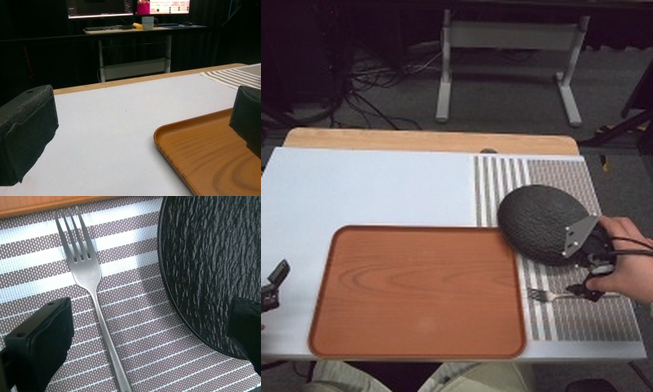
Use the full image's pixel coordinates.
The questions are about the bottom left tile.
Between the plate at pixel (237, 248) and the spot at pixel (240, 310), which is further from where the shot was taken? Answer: the plate at pixel (237, 248)
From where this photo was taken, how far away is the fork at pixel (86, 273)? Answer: 153 millimetres
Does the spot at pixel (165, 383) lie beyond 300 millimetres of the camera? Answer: no
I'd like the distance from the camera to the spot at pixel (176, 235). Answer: 145 millimetres
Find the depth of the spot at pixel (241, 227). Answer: 166 millimetres
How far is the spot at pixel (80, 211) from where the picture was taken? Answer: 151 millimetres
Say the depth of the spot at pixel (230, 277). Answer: 166 millimetres
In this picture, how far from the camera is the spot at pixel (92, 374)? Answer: 158 millimetres
